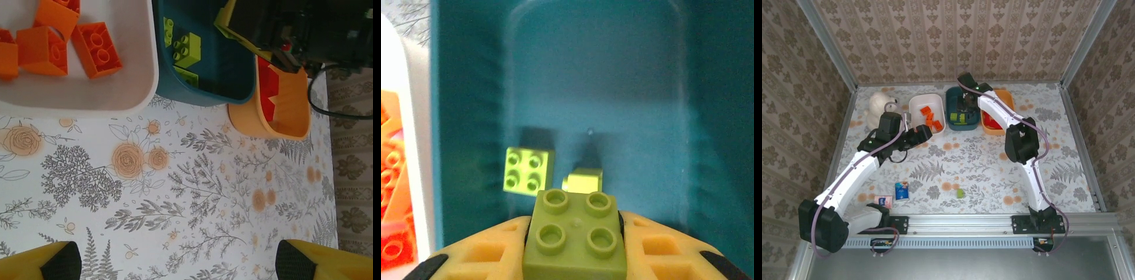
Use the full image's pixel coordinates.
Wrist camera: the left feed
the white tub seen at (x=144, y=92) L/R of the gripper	left
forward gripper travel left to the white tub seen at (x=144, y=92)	17.4 centimeters
